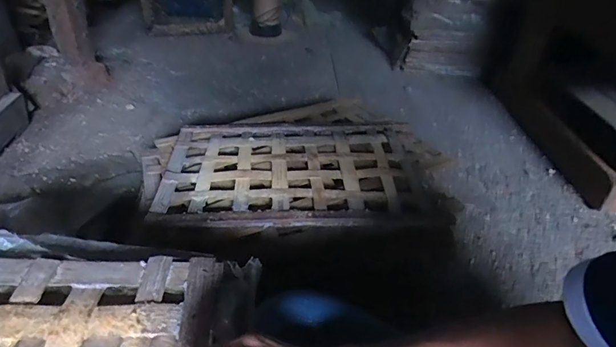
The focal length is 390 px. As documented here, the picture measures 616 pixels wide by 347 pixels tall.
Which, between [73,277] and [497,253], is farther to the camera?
[497,253]

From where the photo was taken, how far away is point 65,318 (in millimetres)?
359

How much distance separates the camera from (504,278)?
0.72 m

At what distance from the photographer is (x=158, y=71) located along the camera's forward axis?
141.9cm

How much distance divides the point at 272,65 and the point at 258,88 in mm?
258

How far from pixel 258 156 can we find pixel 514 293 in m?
0.54

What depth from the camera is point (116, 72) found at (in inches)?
53.72

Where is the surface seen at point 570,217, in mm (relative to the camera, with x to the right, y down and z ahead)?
(596, 100, 887)

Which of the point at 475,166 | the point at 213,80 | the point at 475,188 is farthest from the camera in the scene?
the point at 213,80

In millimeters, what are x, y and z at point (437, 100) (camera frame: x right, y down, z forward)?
(423, -239, 1275)

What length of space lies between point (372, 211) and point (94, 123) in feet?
2.79

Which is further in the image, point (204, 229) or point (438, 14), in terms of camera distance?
point (438, 14)

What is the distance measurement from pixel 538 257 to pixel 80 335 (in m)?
0.79

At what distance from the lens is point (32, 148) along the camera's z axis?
3.181 ft

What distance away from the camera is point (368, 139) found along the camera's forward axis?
849 mm

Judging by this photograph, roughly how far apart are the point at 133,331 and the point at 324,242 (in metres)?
0.36

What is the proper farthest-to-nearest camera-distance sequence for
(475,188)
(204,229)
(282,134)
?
(475,188)
(282,134)
(204,229)

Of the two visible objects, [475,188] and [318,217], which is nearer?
[318,217]

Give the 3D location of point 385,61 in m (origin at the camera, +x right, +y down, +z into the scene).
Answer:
(0.332, -0.478, 1.666)

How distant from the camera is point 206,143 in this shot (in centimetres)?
81.9

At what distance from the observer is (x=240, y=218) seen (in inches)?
24.63

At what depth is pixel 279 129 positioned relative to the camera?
0.87m

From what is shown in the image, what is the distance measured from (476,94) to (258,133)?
0.79m
